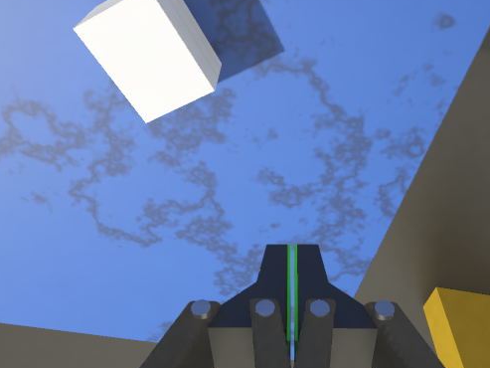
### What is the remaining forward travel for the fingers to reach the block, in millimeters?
Approx. 178 millimeters.

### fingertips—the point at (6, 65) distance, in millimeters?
Approx. 302 millimeters.

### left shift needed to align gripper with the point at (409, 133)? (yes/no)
No.

